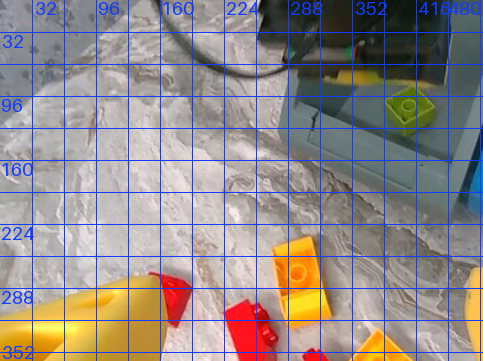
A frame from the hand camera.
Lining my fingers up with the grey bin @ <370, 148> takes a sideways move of 4 centimetres to the right.
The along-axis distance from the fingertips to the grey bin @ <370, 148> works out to 24 centimetres.
